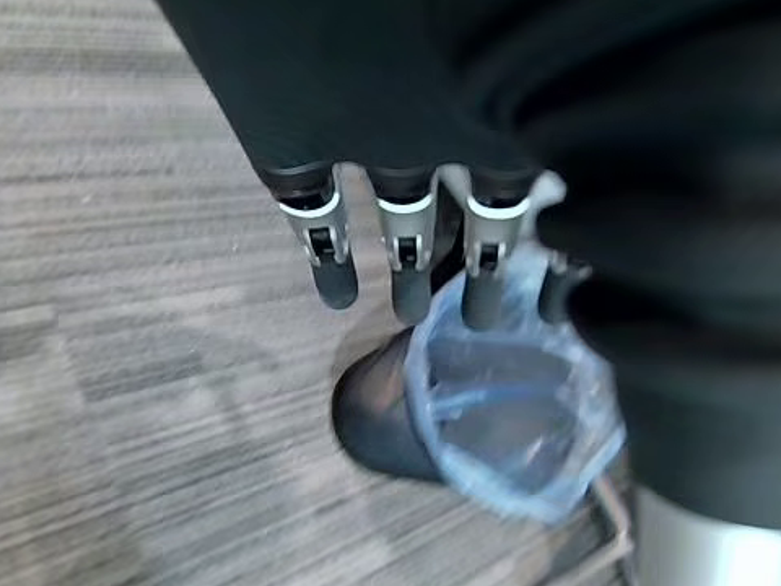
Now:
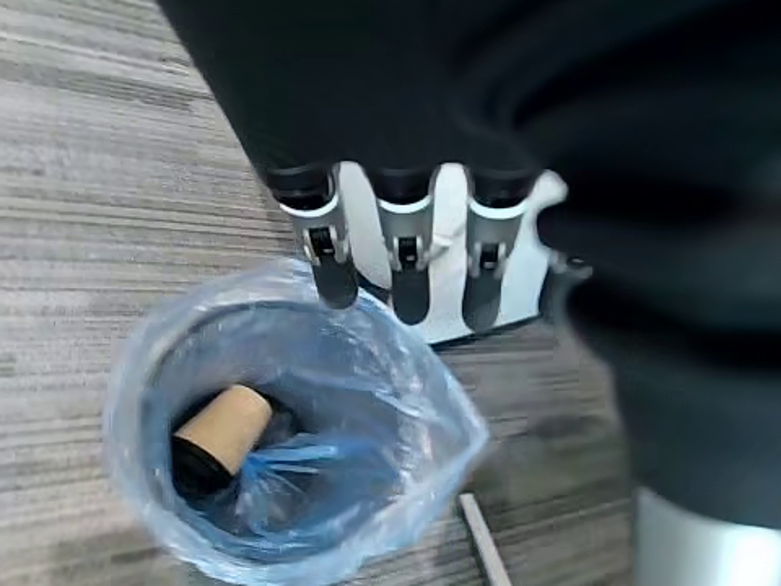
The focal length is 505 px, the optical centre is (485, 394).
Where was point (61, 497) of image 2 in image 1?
[305, 464]
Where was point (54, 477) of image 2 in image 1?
[295, 449]
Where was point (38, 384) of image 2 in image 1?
[262, 374]
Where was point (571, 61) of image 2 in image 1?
on the gripper
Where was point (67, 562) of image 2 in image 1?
[323, 514]
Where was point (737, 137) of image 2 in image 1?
on the gripper
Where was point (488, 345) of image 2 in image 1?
hidden
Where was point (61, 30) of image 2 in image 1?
hidden
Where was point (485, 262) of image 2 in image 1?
on the gripper
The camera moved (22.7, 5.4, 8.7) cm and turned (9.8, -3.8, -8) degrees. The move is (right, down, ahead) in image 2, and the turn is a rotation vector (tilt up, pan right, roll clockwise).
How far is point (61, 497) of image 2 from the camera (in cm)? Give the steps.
Match in image 1: (305, 464)
Lens distortion: small
Without the rotation = (305, 464) rotated by (-9.8, 3.8, 8) degrees = (322, 528)
Disparity in x = 322 - 61 = 261 px
Pixels from centre = 322 - 485 = -163 px
Depth = (focal length * move right - pixels from centre * move ahead) / disparity = (505 * 22.7 - (-163) * 8.7) / 261 = (11463.5 - (-1418.1)) / 261 = 12881.6 / 261 = 49.4 cm
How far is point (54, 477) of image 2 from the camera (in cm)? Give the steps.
Match in image 1: (295, 449)
Lens distortion: small
Without the rotation = (295, 449) rotated by (-9.8, 3.8, 8) degrees = (316, 511)
Disparity in x = 316 - 54 = 262 px
Pixels from centre = 316 - 485 = -169 px
Depth = (focal length * move right - pixels from centre * move ahead) / disparity = (505 * 22.7 - (-169) * 8.7) / 262 = (11463.5 - (-1470.3)) / 262 = 12933.8 / 262 = 49.4 cm
